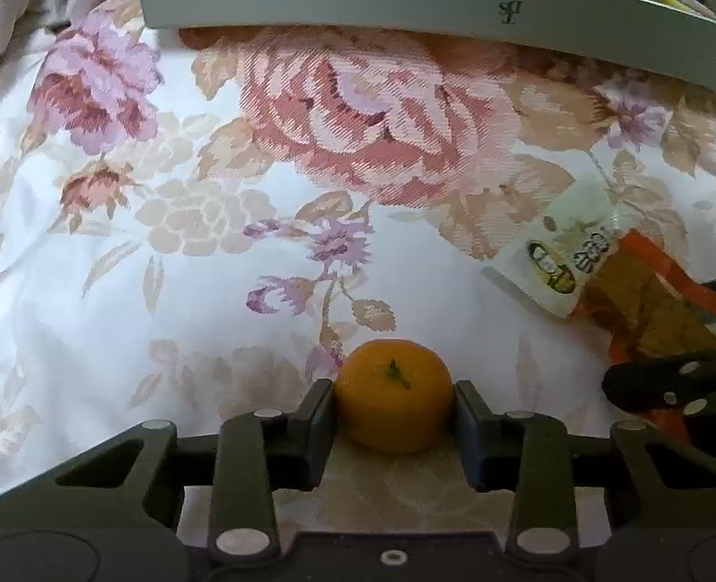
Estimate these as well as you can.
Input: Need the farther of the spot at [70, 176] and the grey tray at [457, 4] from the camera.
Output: The spot at [70, 176] is the farther one.
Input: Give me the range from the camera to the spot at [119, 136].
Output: That's 256mm.
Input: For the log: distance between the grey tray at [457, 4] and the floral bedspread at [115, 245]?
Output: Around 185mm.
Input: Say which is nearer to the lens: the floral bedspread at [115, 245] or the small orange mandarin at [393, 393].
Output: The small orange mandarin is nearer the lens.
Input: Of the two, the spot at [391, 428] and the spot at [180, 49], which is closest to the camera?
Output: The spot at [391, 428], it seems.
